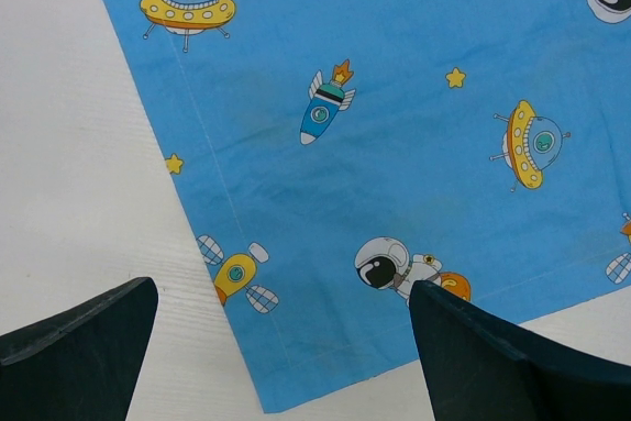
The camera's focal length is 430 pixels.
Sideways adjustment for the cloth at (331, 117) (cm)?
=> In the left-right direction, the cloth at (331, 117) is displaced from the claw by 2.5 centimetres to the right.
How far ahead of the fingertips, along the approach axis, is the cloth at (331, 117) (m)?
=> The remaining forward travel before the fingers are even with the cloth at (331, 117) is 0.149 metres.
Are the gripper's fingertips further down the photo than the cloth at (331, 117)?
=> Yes.
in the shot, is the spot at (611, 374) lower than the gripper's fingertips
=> Yes.
